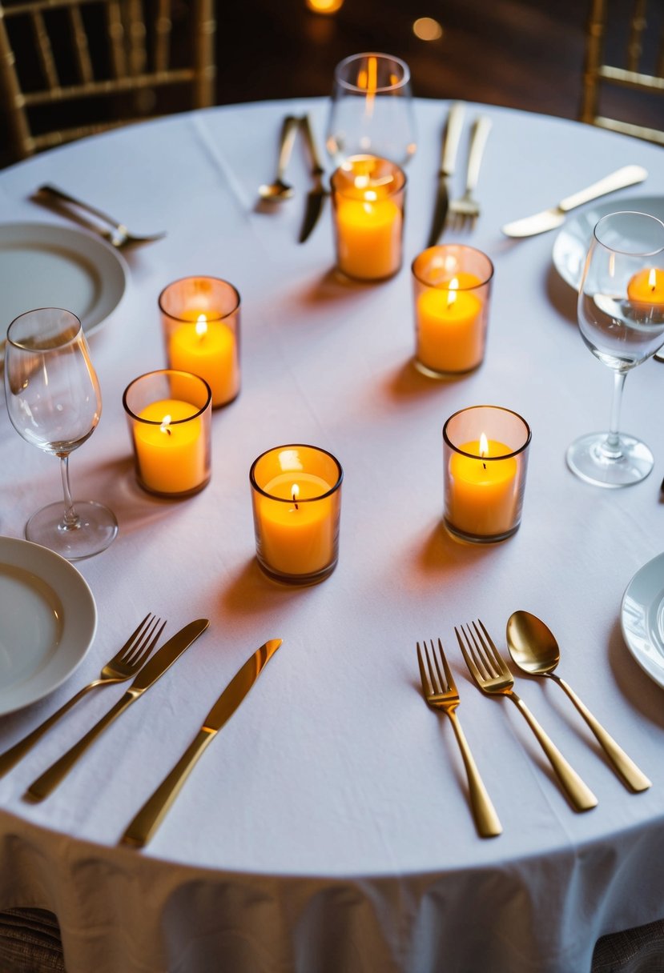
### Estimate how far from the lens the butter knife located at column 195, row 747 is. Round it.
roughly 109 cm

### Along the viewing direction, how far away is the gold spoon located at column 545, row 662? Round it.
roughly 115 cm

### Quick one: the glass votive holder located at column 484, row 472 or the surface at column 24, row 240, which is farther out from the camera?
the surface at column 24, row 240

